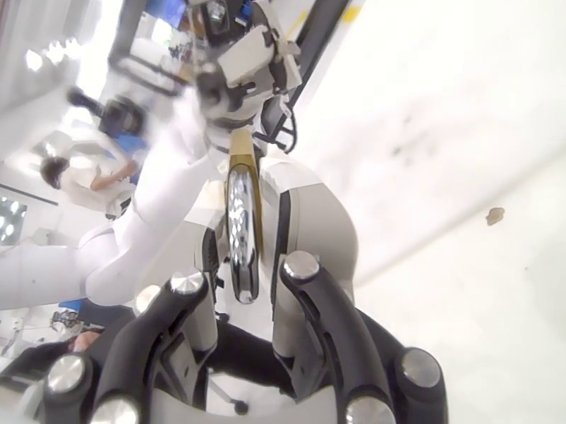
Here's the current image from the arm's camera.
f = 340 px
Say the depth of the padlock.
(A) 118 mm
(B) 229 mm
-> (A)
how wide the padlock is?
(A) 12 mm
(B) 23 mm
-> (A)
